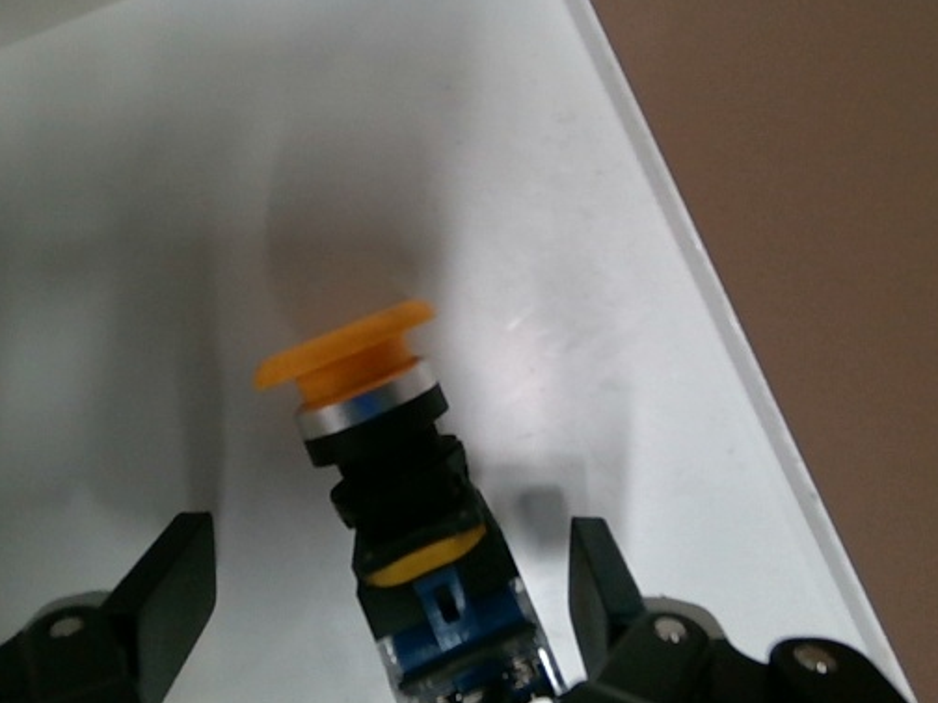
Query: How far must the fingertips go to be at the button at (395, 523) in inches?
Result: 1.4 in
